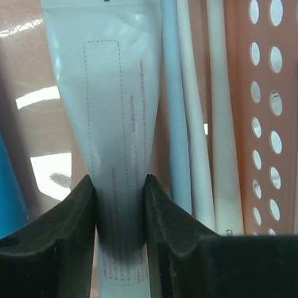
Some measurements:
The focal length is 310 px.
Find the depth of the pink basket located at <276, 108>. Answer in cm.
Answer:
10.7 centimetres
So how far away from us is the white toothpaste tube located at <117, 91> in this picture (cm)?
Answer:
11.9 centimetres
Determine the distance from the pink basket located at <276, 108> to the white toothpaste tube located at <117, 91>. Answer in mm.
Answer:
57 millimetres
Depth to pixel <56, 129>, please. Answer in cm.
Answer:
14.3 centimetres
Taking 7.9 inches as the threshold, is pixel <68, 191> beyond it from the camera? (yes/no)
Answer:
No
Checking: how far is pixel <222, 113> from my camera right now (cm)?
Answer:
14.0 centimetres
